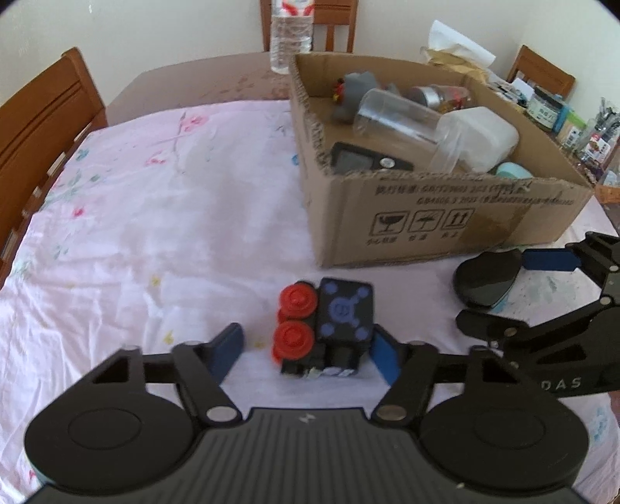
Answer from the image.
closest to cam between the spot at (550, 238) and the spot at (198, 495)?
Closer: the spot at (198, 495)
Of the spot at (164, 54) and the spot at (65, 302), which has the smaller depth?
The spot at (65, 302) is in front.
Give me the range from the camera to the spot at (484, 119).
Looks like 0.218 m.
Looking at this photo, what's the depth of the spot at (195, 209)?
0.207 m from the camera.
Depth of the spot at (540, 255) from the viewer?
Maybe 0.176 m.
Next, the distance between the spot at (550, 238) and the spot at (164, 54).
That's roughly 1.378 m.
